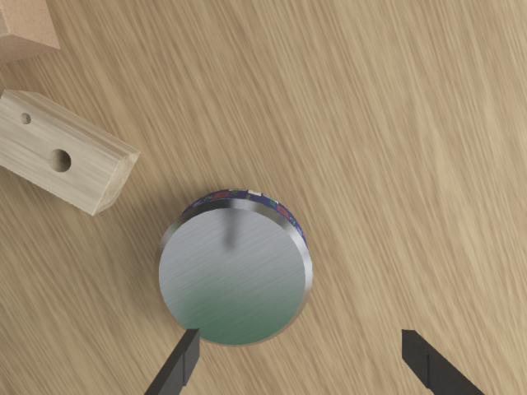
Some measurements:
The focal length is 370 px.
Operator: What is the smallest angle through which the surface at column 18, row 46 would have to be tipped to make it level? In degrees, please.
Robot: 90°
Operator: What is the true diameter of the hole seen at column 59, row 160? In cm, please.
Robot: 1.2 centimetres
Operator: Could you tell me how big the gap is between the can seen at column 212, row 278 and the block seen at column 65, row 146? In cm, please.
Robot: 3.8 centimetres
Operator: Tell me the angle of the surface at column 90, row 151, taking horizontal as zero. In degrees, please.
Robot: 0°
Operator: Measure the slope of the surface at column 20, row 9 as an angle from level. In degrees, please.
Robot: 90°
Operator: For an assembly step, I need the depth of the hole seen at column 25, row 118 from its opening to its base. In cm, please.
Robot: 0.5 centimetres
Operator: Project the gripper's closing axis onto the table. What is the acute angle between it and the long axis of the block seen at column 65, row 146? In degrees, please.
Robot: 31°
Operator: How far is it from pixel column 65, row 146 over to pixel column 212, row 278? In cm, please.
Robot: 10.1 centimetres
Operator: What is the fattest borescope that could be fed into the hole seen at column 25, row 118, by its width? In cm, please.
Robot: 0.6 centimetres
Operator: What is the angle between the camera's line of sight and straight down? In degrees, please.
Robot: 12°
